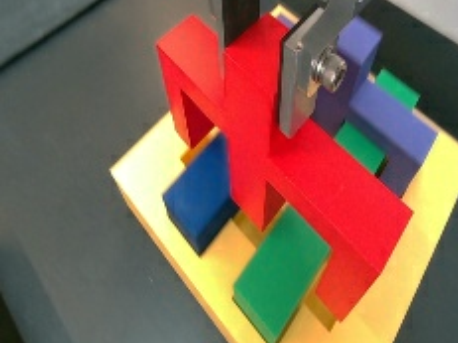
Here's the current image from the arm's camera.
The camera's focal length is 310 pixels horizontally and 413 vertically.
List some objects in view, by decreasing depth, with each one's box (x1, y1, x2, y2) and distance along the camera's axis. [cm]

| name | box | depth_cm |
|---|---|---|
| green block | [375, 69, 420, 109] | 27.8 |
| green block | [335, 121, 385, 174] | 24.7 |
| purple block | [347, 81, 436, 196] | 23.1 |
| purple block | [311, 18, 383, 137] | 22.7 |
| blue block | [163, 135, 238, 254] | 22.4 |

